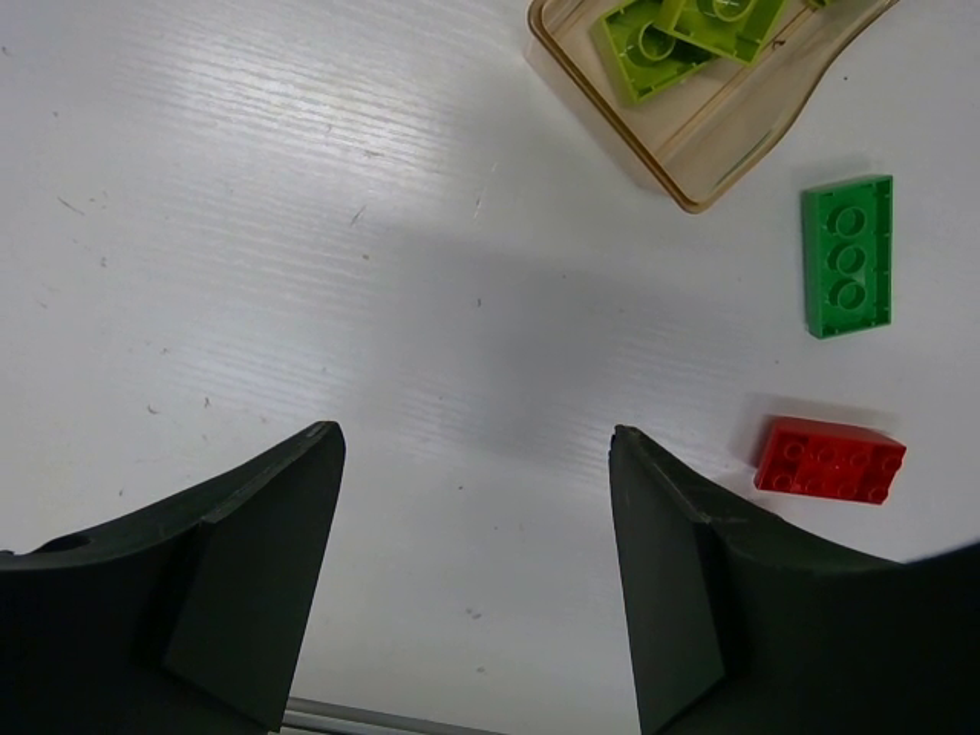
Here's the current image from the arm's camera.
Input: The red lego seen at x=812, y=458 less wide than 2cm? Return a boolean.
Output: false
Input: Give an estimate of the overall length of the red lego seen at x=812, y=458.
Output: close to 6.3cm
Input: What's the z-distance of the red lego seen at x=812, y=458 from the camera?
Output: Roughly 27.4cm from the viewpoint.
